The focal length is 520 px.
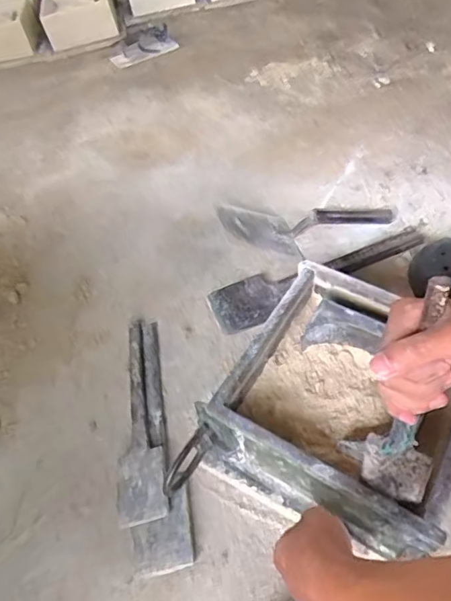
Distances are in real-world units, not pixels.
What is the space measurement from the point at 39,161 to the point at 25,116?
0.692 ft

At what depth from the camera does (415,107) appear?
1.067m

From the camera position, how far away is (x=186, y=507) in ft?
1.920

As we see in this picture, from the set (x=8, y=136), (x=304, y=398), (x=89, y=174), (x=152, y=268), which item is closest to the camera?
(x=304, y=398)

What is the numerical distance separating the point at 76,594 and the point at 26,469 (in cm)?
16.9

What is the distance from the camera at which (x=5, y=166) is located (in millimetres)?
1101

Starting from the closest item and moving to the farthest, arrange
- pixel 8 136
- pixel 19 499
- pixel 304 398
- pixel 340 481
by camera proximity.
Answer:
pixel 340 481
pixel 304 398
pixel 19 499
pixel 8 136

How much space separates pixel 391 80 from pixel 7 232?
2.990ft

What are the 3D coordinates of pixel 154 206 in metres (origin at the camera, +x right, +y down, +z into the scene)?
(-0.126, -0.169, 0.920)

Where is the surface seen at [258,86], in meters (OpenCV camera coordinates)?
(0.078, -0.506, 1.191)

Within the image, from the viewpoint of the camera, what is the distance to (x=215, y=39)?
4.797ft

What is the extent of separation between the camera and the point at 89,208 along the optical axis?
94.7 centimetres

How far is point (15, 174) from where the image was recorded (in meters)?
1.059

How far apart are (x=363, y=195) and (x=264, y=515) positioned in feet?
1.792

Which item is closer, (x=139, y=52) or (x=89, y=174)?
(x=89, y=174)

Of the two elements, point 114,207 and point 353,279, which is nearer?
point 353,279

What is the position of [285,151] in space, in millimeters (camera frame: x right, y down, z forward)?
(118, -291, 991)

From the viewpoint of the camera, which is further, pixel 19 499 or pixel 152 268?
pixel 152 268

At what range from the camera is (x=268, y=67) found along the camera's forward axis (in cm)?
124.0

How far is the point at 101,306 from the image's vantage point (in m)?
0.814

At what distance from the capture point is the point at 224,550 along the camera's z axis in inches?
22.22

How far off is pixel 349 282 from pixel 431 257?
0.550 ft

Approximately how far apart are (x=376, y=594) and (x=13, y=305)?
2.313ft
